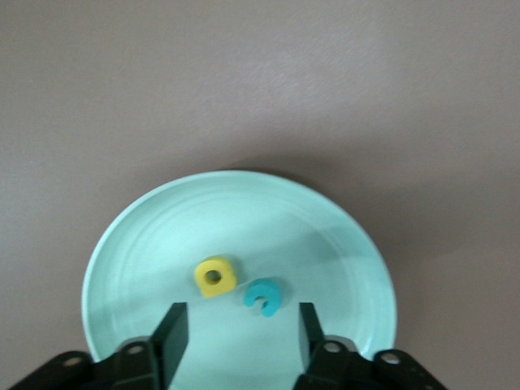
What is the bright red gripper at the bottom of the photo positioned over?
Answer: The gripper is black, not red, and it is positioned over a plate.
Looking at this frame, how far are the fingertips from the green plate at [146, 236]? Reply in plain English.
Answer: approx 79 millimeters
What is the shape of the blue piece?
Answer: It is a curved, open ring, like a letter C.
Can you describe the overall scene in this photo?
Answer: Two small pieces, one yellow and one blue, rest on a pale turquoise plate. The plate sits on a plain greyish-brown surface, and the black fingers of a gripper reach in from the bottom edge.
